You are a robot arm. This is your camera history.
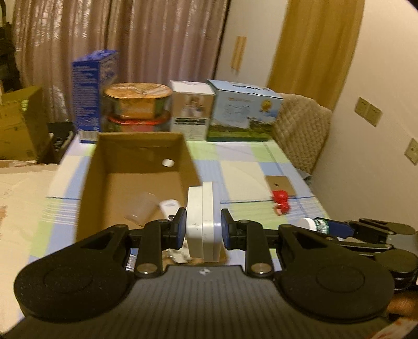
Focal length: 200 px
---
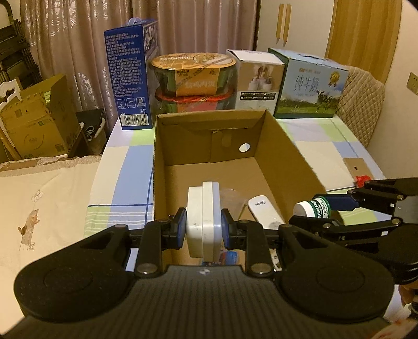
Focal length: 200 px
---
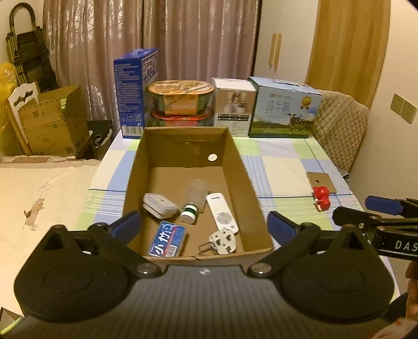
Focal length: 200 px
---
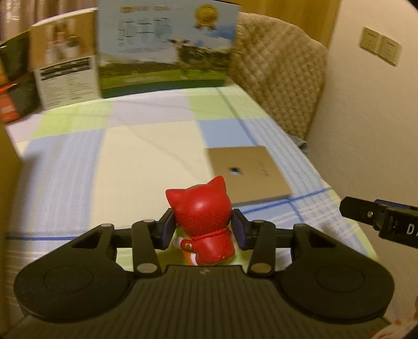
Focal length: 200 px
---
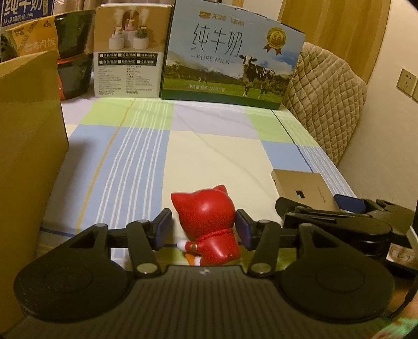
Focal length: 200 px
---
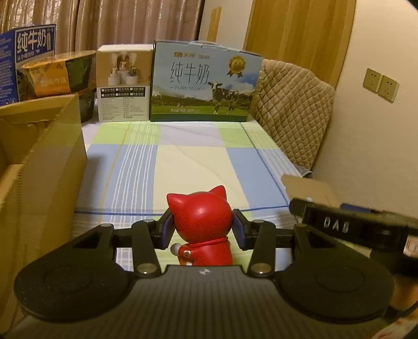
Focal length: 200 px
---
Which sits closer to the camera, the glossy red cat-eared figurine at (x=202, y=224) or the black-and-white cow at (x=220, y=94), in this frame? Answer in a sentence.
Of the two, the glossy red cat-eared figurine at (x=202, y=224) and the black-and-white cow at (x=220, y=94), the one nearest the camera is the glossy red cat-eared figurine.
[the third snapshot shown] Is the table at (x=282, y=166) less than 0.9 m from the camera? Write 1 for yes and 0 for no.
1
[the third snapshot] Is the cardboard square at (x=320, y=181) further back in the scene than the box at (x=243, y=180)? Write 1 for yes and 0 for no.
1
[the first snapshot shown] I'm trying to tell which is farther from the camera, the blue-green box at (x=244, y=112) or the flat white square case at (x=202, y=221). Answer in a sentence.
Comparing the blue-green box at (x=244, y=112) with the flat white square case at (x=202, y=221), the object at greater depth is the blue-green box.
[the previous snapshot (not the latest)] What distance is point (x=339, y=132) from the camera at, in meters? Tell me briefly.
From the lens, point (x=339, y=132) is about 0.595 m away.
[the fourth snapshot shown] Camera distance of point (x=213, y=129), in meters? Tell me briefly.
From the lens, point (x=213, y=129) is about 0.297 m away.
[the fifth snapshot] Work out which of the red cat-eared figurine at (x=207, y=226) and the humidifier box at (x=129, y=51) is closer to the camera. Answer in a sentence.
The red cat-eared figurine at (x=207, y=226) and the humidifier box at (x=129, y=51) differ in depth, and the closer of them is the red cat-eared figurine.
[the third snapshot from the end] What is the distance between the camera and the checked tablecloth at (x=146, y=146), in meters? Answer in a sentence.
The camera is separated from the checked tablecloth at (x=146, y=146) by 0.251 m.
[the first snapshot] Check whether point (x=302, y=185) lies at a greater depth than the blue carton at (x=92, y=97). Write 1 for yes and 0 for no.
1
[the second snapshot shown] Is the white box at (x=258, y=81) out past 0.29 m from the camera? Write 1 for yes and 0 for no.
1
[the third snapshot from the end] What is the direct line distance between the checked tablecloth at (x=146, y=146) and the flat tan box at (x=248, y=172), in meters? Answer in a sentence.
In the real scene, the checked tablecloth at (x=146, y=146) and the flat tan box at (x=248, y=172) are separated by 0.135 m, point to point.
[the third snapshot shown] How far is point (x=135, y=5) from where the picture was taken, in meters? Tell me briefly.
Looking through the camera, point (x=135, y=5) is about 1.037 m away.
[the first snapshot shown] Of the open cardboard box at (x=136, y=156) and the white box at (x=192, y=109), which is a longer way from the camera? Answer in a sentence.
Comparing the open cardboard box at (x=136, y=156) with the white box at (x=192, y=109), the object at greater depth is the white box.
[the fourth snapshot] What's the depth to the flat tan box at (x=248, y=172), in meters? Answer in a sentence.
From where the picture was taken, the flat tan box at (x=248, y=172) is about 0.229 m away.
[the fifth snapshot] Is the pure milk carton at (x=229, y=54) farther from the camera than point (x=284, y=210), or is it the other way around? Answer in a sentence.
Between the pure milk carton at (x=229, y=54) and point (x=284, y=210), the more distant from the lens is the pure milk carton at (x=229, y=54).
